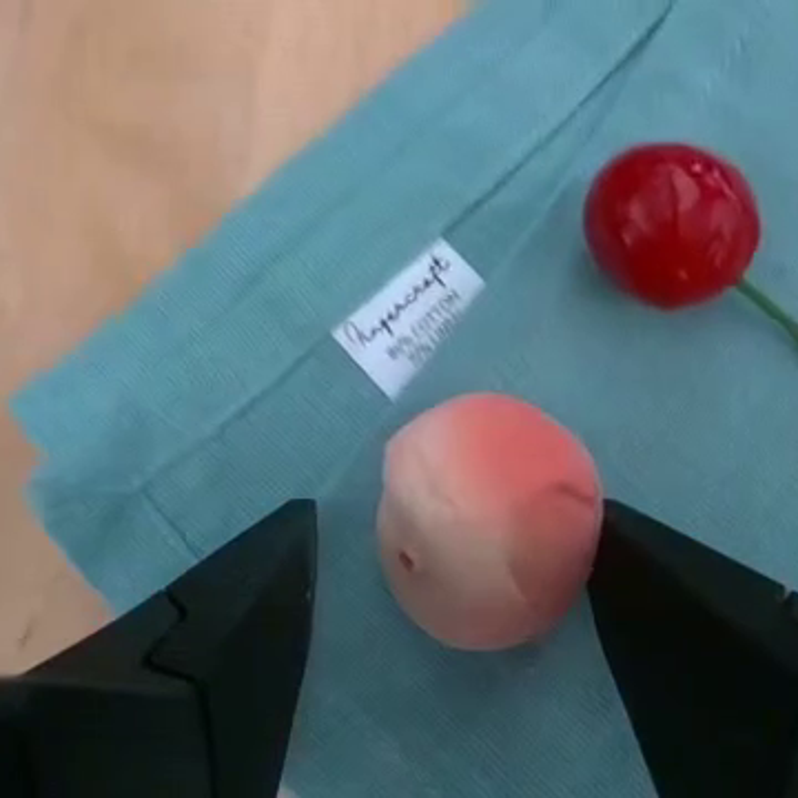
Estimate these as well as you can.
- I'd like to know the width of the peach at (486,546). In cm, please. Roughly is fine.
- 3 cm
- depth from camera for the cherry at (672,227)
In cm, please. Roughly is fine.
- 10 cm
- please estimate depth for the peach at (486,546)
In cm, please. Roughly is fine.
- 9 cm
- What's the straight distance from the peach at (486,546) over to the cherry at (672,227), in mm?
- 52 mm
